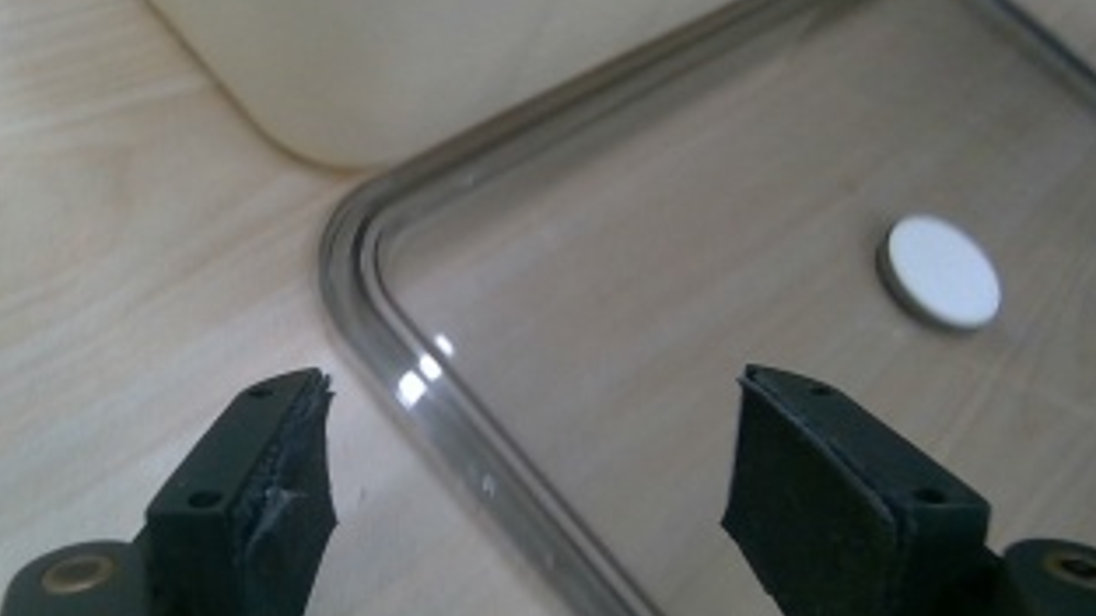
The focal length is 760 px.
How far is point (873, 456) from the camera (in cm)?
7.7
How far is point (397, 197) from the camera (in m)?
0.18
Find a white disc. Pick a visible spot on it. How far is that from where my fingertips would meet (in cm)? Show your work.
Where the fingertips would meet: pixel (523, 425), depth ≈ 11.4 cm
White disc: pixel (940, 271), depth ≈ 21.1 cm
Forward = object depth − fingertip depth = 21.1 − 11.4 = 9.7 cm
Right of the fingertips ≈ 12.5 cm
Down from the fingertips ≈ -3.6 cm
Distance = √(forward² + right² + down²) = √(9.7² + 12.5² + (-3.6)²) = 16.2 cm
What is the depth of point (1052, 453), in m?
0.20
